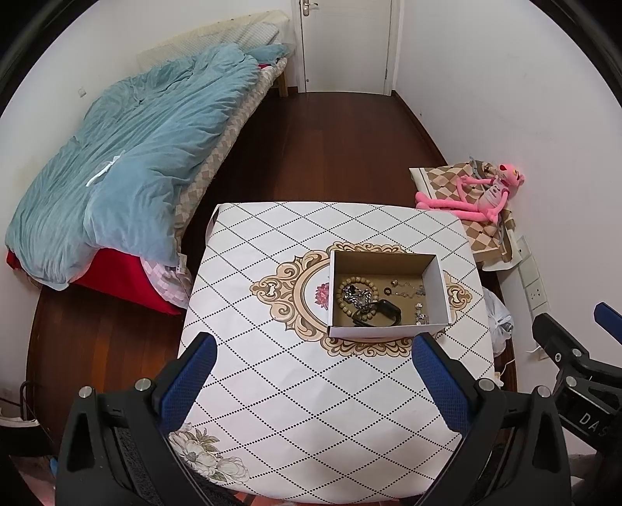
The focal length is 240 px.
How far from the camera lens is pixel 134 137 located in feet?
1.977

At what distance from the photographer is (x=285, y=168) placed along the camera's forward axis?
1.253m

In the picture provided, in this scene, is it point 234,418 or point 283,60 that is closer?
point 234,418

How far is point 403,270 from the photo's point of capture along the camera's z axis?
0.394 metres

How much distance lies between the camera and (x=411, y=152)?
1.333m

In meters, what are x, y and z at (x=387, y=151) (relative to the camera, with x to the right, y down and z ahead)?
(0.465, -0.701, 1.328)

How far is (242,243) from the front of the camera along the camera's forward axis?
45.9 centimetres

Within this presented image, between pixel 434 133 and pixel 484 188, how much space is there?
717 mm

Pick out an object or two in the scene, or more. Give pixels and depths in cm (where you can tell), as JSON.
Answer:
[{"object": "white door", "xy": [346, 43]}, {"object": "wooden bead bracelet", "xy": [346, 282]}, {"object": "black band", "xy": [386, 310]}, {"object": "patterned table", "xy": [303, 389], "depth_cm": 32.2}, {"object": "open cardboard box", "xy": [435, 280], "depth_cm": 34.9}, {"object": "pink plush toy", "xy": [482, 195]}]

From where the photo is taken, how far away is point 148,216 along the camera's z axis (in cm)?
39.7

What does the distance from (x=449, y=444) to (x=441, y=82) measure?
1.648m

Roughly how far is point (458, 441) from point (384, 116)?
2026 mm

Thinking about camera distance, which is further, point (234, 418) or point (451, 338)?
point (451, 338)

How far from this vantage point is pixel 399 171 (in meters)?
1.230

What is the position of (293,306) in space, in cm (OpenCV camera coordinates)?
(-3.2, 7.0, 39.2)

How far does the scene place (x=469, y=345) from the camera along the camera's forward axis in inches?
13.25

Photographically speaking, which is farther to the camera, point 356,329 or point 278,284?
point 278,284

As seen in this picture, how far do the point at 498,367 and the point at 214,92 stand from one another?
1517 mm
